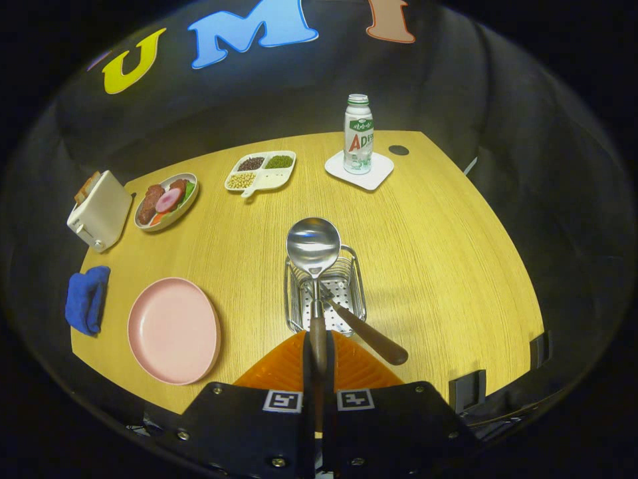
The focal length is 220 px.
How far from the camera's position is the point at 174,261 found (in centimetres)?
35.9

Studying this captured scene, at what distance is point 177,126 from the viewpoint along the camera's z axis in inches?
19.84

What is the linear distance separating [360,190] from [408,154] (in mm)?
220

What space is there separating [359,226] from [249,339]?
0.884 feet

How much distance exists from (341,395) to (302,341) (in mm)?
61

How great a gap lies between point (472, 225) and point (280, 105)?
60.6 cm

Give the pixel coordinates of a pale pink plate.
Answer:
(173, 330)

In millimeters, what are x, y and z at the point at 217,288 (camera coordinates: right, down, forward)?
(-164, 89, 318)

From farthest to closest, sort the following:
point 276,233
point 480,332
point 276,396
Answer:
1. point 276,233
2. point 480,332
3. point 276,396

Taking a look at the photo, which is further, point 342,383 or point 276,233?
point 276,233

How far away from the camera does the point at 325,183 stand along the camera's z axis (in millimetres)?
450

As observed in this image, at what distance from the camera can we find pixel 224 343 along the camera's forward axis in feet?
0.854

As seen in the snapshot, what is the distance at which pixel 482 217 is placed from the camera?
0.352 meters

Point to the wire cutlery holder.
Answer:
[347,293]

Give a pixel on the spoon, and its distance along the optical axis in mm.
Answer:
(313, 247), 161 mm

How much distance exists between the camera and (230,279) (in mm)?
328

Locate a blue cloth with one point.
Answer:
(88,299)

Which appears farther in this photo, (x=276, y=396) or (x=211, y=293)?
(x=211, y=293)

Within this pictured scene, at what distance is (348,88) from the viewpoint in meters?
0.473

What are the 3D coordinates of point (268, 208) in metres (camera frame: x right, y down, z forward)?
(-0.100, -0.071, 0.420)

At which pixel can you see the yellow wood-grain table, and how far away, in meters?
(454, 266), 0.297 meters

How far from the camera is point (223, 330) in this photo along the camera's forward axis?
27.3cm
